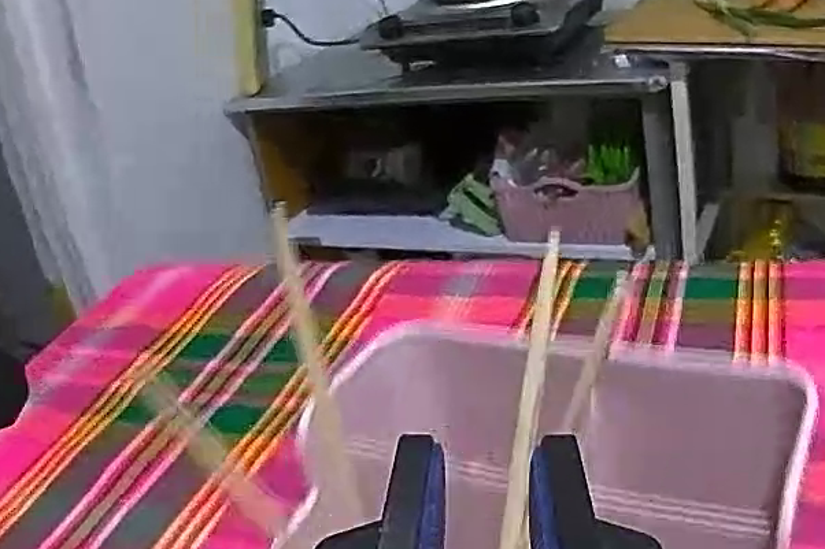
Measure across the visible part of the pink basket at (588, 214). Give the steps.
Real size: about 22.0 cm
Edges: (499, 213), (643, 210)
Size in pixels = sqrt((643 - 499)^2 + (213 - 210)^2) = 144 px
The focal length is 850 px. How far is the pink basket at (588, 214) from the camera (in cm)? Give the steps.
Depth = focal length * real size / size in pixels = 850 * 22.0 / 144 = 129.9 cm
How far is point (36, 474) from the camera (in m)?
0.463
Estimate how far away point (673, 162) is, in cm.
114.6
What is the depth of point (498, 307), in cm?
56.9
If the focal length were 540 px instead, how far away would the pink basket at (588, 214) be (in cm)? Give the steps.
Depth = focal length * real size / size in pixels = 540 * 22.0 / 144 = 82.5 cm
